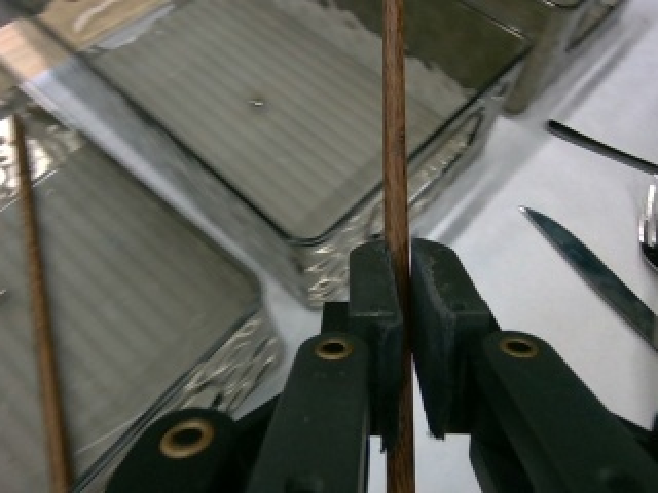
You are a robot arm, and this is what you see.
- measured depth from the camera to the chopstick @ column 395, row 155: 0.096m
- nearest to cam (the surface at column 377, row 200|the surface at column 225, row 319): the surface at column 377, row 200
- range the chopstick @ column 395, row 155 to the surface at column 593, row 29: 0.259m
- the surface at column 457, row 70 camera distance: 0.243m
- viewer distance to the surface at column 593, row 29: 0.268m
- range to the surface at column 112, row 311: 0.228m
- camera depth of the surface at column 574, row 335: 0.212m
